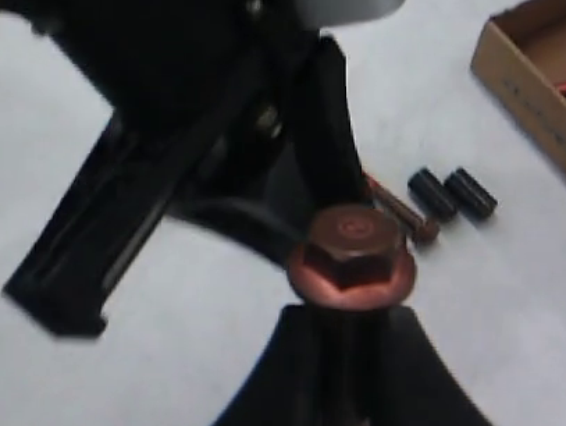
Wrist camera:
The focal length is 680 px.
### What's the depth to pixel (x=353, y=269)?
9.8 centimetres.

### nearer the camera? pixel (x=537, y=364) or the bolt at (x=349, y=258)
The bolt at (x=349, y=258).

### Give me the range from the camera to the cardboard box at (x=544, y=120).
43.8 centimetres.

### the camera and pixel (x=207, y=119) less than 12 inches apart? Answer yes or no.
Yes.

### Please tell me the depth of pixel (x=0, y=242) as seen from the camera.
45.0 centimetres.

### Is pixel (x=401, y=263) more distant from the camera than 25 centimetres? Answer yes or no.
No.

